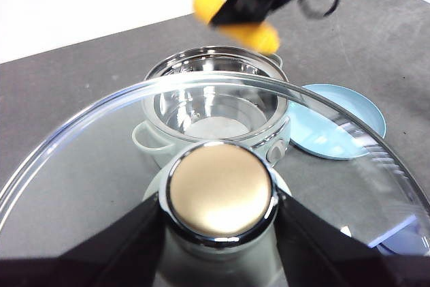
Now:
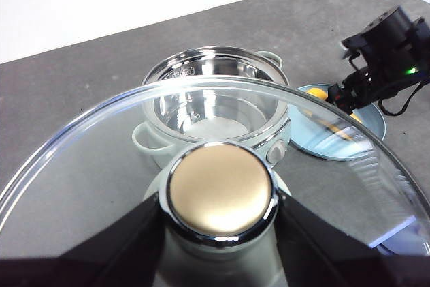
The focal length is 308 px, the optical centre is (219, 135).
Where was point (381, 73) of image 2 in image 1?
moved
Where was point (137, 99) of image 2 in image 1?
[136, 95]
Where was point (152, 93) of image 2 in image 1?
[151, 90]
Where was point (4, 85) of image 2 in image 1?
[4, 85]
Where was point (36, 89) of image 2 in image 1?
[36, 89]
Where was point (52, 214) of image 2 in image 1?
[52, 214]
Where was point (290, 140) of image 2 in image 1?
[291, 140]
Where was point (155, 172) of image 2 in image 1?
[155, 171]
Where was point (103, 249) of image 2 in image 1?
on the gripper
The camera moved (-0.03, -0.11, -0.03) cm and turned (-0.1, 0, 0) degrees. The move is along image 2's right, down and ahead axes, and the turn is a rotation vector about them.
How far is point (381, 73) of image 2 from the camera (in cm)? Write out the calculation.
Match in image 1: it moved, so can't triangulate
Depth ~ 45.2 cm
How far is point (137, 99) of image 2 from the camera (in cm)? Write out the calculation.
Match in image 1: (136, 95)
Lens distortion: small
With the camera's turn undone = (136, 95) rotated by (0.1, 0, 0) degrees = (136, 94)
Disparity in y = 94 - 99 = -5 px, too small to triangulate
Depth ~ 19.0 cm
